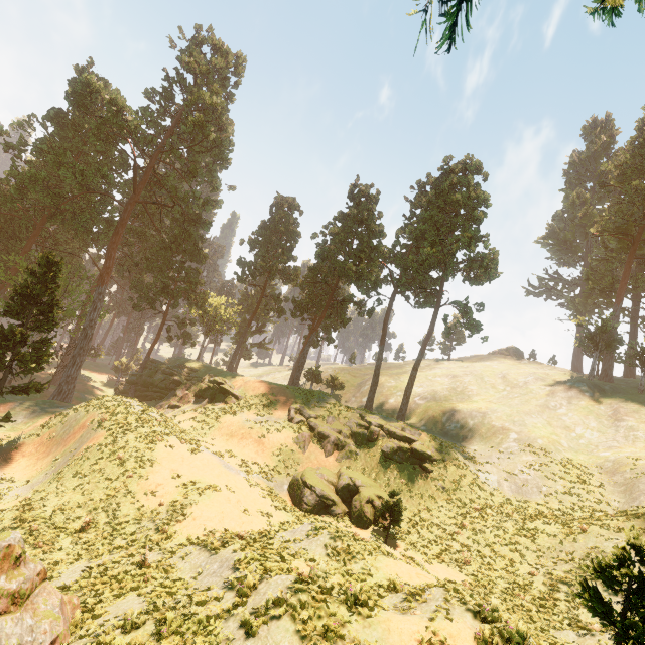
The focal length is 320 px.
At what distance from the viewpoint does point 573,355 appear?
7019 cm

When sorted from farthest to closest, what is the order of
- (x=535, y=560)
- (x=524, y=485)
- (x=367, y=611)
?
(x=524, y=485), (x=535, y=560), (x=367, y=611)

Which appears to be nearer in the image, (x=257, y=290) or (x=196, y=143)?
(x=196, y=143)

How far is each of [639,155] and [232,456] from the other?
75.9m

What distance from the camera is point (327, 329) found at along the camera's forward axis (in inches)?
1981

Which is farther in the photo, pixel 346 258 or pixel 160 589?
pixel 346 258

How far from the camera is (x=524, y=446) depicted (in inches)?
1262

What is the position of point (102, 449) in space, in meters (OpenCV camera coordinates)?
(-15.47, 8.96, 22.66)

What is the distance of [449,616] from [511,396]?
42433 mm

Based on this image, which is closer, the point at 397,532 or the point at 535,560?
the point at 535,560

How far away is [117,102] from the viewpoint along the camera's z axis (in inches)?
1414

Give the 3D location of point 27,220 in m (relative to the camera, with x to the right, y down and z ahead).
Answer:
(-37.91, -13.15, 41.47)

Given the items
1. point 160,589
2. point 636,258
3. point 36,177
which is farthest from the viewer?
point 636,258

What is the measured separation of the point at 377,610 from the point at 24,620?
9055mm

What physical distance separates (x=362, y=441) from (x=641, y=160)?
6739 cm

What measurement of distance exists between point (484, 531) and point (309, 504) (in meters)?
12.4

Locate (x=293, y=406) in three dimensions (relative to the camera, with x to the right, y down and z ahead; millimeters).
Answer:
(-3023, 8856, 33938)

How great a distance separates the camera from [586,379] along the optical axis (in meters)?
45.2

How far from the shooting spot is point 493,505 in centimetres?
2592

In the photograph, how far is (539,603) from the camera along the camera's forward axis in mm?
16281

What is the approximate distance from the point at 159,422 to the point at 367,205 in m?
35.7

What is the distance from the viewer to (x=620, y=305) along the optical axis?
4953cm

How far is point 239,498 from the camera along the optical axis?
21219mm
